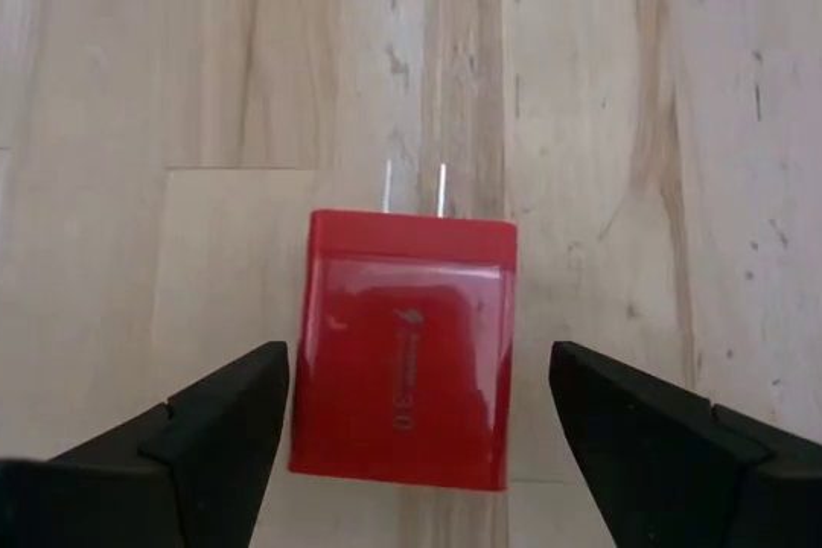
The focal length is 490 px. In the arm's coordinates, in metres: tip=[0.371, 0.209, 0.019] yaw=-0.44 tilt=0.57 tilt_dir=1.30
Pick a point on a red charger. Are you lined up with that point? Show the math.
Red charger: pixel (407, 328)
Going straight down, the gripper lands at: (418, 359)
Offset right in the image: about -0.002 m
Offset up in the image: about 0.006 m
Image right, in the arm's axes = (cos(yaw), sin(yaw)) = (cos(-0.44), sin(-0.44)) = (0.905, -0.426)
Image up, in the arm's axes = (-sin(yaw), cos(yaw)) = (0.426, 0.905)
Move = offset right * image right + offset up * image up = -0.002 * (0.905, -0.426) + 0.006 * (0.426, 0.905) = (0.001, 0.006) m
Goal = tip + move = (0.371, 0.209) + (0.001, 0.006) = (0.372, 0.215) m
Distance to move = sqrt(0.001^2 + 0.006^2) = 0.006 m
Lined up (within 0.02 m)? 0.006 < 0.02, so yes
